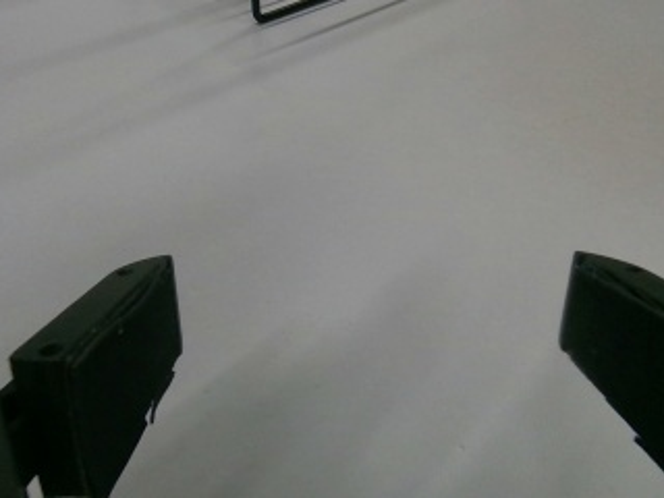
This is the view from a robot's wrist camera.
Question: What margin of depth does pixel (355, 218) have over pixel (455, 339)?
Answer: by 1.0 inches

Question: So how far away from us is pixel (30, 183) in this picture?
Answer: 6.5 inches from the camera.

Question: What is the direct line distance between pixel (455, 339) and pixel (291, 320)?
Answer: Roughly 2.1 inches in a straight line.

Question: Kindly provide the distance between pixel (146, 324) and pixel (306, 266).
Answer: It comes to 3.2 inches.

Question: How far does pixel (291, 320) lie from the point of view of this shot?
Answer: The depth is 5.6 inches.

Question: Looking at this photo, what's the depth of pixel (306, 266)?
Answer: The depth is 6.1 inches.

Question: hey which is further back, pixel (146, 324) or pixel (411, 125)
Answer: The more distant is pixel (411, 125).

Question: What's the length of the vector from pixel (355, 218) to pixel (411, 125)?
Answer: Approximately 2.5 inches.

